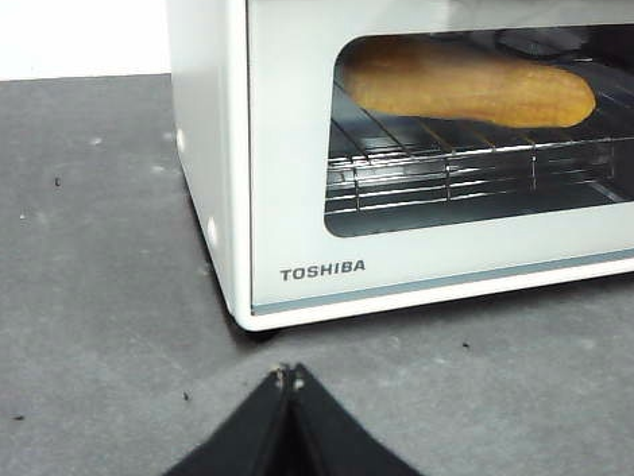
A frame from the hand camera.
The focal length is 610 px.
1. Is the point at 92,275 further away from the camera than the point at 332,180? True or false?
True
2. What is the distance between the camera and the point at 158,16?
0.661m
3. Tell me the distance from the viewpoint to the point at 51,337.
0.311m
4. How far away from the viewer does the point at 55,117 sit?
0.570m
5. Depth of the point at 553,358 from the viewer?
0.316m
